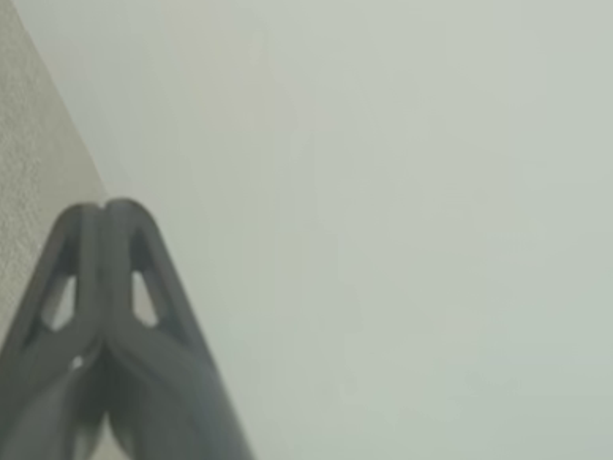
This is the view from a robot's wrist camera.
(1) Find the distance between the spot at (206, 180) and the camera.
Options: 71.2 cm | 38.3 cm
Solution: 71.2 cm
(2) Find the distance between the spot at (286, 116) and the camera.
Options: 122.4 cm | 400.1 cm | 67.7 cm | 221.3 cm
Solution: 67.7 cm
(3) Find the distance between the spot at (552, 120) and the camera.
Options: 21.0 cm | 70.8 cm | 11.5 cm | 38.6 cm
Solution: 70.8 cm
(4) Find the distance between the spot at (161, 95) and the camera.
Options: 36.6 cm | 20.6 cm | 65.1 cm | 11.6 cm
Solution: 65.1 cm
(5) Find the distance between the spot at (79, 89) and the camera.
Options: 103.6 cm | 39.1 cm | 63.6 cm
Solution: 63.6 cm
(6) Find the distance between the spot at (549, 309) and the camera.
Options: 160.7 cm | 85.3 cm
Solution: 85.3 cm
